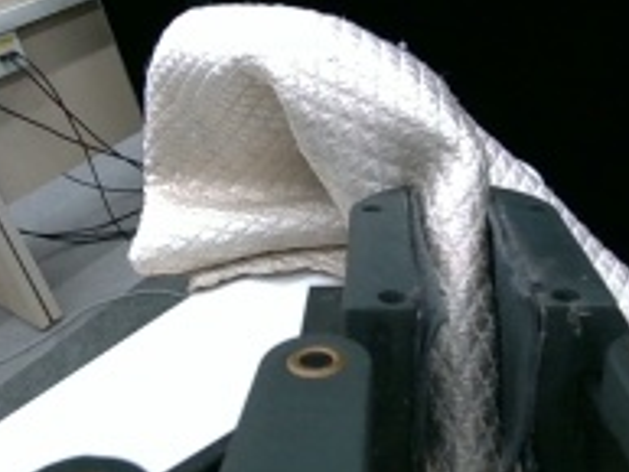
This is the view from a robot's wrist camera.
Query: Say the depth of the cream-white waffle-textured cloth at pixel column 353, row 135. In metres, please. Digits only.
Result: 0.12
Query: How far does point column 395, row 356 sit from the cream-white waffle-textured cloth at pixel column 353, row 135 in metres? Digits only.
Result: 0.05
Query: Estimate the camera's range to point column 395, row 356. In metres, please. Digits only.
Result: 0.08
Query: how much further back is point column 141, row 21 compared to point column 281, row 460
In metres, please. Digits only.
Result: 1.36
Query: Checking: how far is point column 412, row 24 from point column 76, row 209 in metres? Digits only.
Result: 1.39
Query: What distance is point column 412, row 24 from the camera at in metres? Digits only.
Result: 1.22
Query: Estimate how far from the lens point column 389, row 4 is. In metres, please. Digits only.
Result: 1.22
